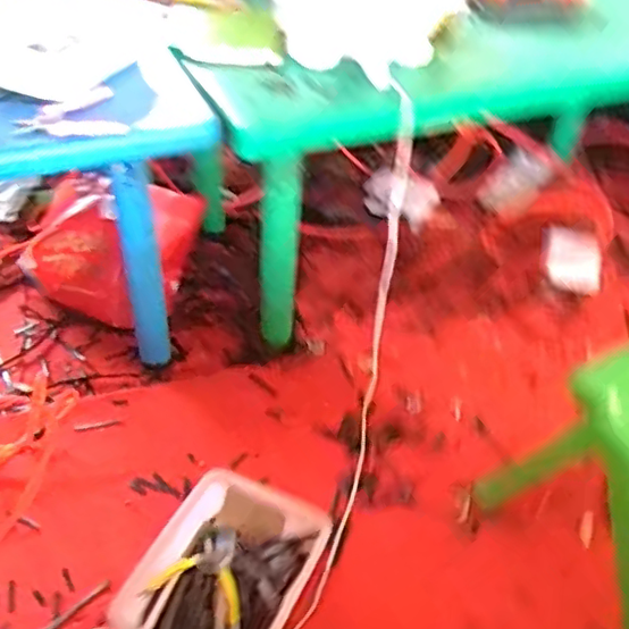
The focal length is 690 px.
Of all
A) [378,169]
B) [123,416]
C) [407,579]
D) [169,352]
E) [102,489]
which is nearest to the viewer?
[407,579]

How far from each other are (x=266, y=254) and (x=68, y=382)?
17.77 inches

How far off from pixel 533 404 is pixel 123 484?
0.828 metres

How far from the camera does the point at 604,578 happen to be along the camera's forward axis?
92.5 centimetres

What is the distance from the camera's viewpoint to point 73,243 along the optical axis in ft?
4.604

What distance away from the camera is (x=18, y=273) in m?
1.506

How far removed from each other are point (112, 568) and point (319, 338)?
0.605 m

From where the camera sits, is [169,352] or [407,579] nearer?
[407,579]

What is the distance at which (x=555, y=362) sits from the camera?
1.508 m

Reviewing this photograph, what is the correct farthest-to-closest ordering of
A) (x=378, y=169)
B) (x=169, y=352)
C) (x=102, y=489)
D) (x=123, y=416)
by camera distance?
(x=378, y=169) → (x=169, y=352) → (x=123, y=416) → (x=102, y=489)

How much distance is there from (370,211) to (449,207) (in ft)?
1.061

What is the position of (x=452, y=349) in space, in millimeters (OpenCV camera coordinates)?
(283, 73, 1440)

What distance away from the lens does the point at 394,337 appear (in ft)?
4.560

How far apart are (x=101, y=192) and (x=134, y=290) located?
9.48 inches

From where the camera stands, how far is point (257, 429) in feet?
4.064

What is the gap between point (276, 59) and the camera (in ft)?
4.087

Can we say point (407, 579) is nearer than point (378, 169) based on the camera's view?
Yes

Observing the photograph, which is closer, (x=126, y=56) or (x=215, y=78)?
(x=215, y=78)

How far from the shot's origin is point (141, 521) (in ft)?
3.487

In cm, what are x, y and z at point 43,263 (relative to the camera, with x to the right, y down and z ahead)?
(-57.2, -10.6, 145.0)

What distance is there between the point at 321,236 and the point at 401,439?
24.90 inches

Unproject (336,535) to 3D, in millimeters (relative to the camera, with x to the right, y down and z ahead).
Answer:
(34, 337, 1033)

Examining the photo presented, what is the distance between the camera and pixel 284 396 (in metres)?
1.286
